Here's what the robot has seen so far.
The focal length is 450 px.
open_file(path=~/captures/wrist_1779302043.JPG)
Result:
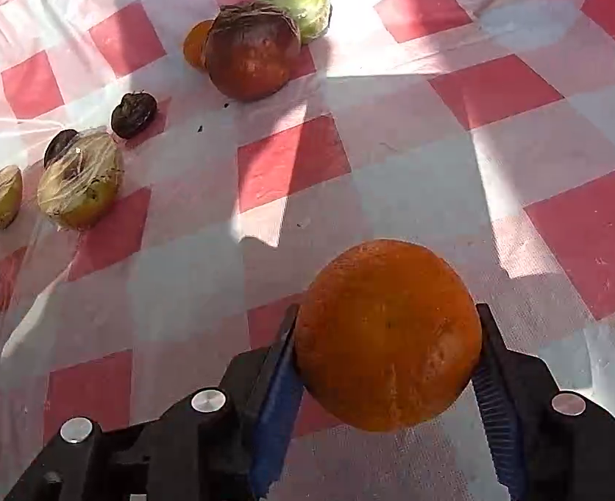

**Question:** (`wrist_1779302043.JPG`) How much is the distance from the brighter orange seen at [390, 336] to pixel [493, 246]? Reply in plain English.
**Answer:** 87 mm

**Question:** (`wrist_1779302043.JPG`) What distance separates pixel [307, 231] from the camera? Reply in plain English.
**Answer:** It's 195 mm away.

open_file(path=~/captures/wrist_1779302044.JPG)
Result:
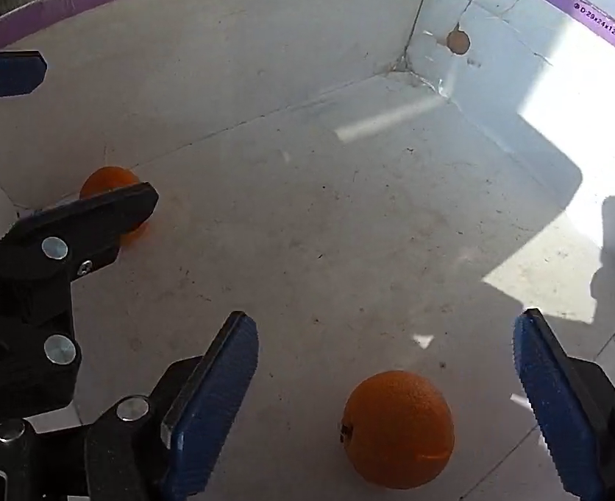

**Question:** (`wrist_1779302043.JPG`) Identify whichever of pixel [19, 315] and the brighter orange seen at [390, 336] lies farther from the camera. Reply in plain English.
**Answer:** Pixel [19, 315].

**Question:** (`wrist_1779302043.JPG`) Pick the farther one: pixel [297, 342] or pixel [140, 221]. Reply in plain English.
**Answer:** Pixel [140, 221] is more distant.

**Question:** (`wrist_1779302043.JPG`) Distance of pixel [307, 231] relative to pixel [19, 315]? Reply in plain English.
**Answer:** 188 mm

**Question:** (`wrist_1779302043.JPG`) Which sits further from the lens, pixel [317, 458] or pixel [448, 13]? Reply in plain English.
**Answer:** Pixel [448, 13] is deeper.

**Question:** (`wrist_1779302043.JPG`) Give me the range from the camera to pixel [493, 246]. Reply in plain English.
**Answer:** 157 mm or so.

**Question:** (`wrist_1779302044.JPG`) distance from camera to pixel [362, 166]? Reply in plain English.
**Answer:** I'd estimate 267 mm.

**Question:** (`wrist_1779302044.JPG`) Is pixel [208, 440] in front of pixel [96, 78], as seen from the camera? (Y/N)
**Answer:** Y

